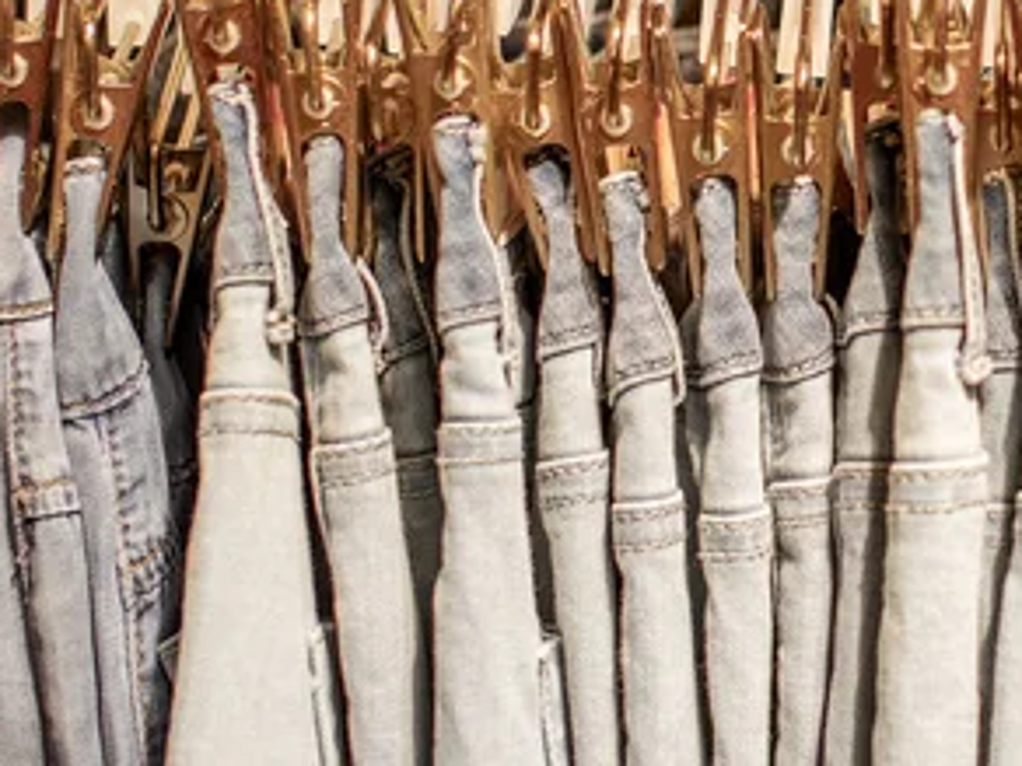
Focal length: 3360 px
Find the distance between the jeans @ (x=407, y=372) and the camera.
Answer: 90.3 cm
Can you estimate how far the jeans @ (x=407, y=372) is from the spot at (x=232, y=568)?
Answer: 7.0 cm
In this picture, how far from the camera is the spot at (x=974, y=386)?
Answer: 87.0 cm
Please report the distance between the lens and the spot at (x=232, y=568).
Answer: 86.9 cm
